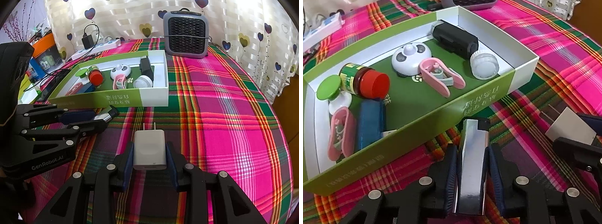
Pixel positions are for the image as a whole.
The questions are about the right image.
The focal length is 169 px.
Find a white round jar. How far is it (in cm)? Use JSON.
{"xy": [484, 63], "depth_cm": 15.5}
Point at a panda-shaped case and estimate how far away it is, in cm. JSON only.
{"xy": [410, 58], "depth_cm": 16.3}
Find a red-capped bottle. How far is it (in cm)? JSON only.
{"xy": [368, 81], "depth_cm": 12.9}
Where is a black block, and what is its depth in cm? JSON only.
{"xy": [457, 40], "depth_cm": 17.5}
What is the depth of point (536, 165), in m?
0.12
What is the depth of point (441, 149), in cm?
12.8
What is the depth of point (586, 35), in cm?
27.3
